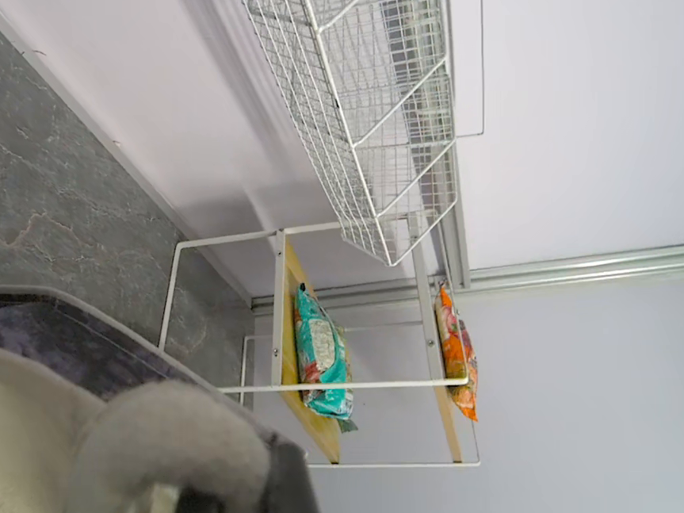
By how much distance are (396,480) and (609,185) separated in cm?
54.0

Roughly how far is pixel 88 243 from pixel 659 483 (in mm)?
868

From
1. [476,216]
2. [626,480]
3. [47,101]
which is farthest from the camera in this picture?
[626,480]

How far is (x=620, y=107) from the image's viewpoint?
0.649 metres

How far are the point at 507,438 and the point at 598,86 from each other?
567 mm

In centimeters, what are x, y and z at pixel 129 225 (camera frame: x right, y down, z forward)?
(-26.5, -3.5, 62.9)

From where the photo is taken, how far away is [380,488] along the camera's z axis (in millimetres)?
974

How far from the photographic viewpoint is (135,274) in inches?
24.96

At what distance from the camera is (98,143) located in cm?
58.2

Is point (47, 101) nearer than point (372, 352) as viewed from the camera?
Yes

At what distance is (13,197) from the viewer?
43.5cm

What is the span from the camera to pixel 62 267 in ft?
1.621

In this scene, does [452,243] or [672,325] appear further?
[672,325]

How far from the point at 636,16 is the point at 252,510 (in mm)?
580

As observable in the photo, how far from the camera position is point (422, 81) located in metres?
0.558

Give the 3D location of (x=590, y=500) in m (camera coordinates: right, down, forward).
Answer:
(0.349, 0.327, 0.934)

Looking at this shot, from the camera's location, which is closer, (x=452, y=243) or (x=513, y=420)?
(x=452, y=243)

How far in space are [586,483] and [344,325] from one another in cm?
42.3

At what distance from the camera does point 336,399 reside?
753 millimetres

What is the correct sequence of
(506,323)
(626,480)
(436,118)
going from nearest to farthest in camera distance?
(436,118) → (626,480) → (506,323)

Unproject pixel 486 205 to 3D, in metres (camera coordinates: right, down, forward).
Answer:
(0.195, -0.073, 0.815)

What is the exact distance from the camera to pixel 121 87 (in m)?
0.565

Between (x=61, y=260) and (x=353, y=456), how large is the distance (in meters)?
0.652
